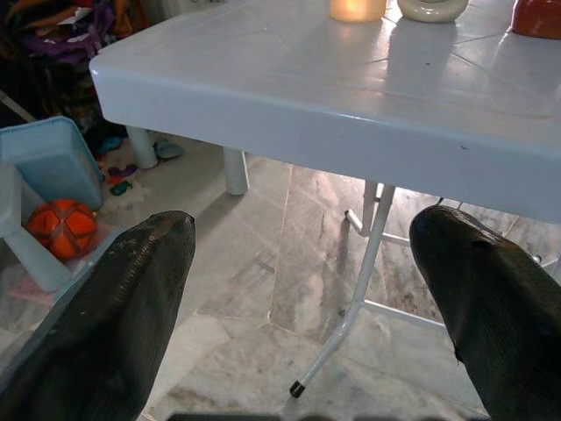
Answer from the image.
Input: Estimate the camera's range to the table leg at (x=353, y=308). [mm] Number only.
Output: 816
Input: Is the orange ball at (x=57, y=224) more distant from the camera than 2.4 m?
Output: No.
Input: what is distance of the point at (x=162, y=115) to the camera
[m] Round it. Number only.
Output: 0.26
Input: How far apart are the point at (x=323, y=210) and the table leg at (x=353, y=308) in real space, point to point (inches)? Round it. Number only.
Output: 19
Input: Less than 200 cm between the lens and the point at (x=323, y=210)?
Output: Yes.
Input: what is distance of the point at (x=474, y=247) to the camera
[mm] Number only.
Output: 74
